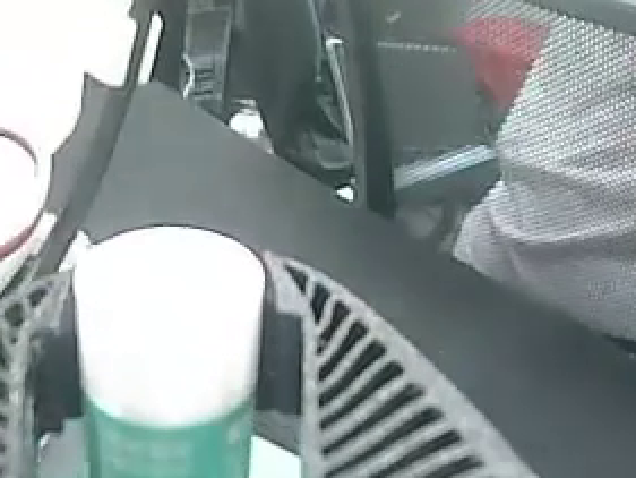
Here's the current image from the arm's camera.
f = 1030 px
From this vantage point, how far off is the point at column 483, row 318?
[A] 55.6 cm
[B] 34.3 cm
A
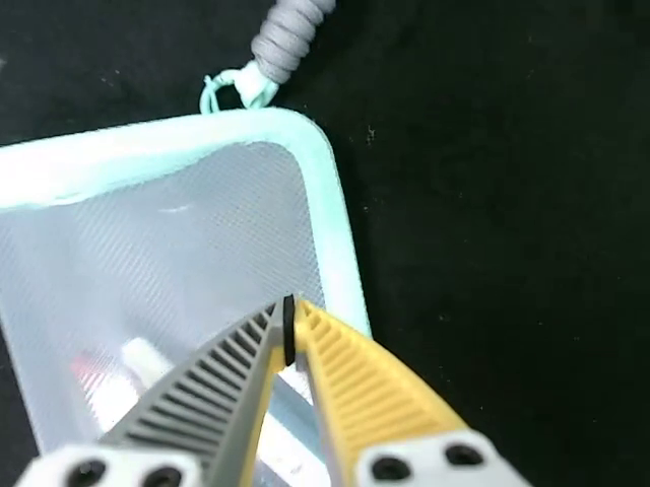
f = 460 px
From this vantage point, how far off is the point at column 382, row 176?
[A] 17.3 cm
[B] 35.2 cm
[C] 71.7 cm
A
